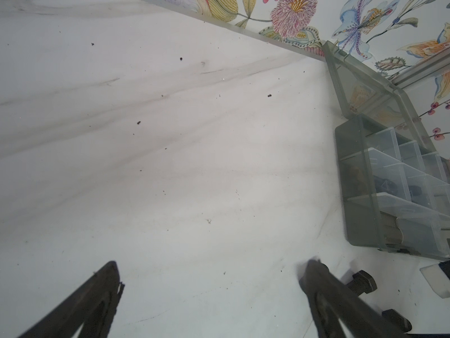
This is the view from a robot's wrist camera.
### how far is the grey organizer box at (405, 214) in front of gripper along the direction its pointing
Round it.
About 7 in.

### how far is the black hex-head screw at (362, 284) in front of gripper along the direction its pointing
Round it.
About 4 in.

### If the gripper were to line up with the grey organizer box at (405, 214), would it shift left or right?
Right.

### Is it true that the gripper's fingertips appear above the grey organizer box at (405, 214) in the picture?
No.

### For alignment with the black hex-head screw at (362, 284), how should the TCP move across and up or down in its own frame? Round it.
8 in to the right, 6 in down.

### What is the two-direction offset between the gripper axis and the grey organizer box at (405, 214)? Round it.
13 in to the right, 5 in down.

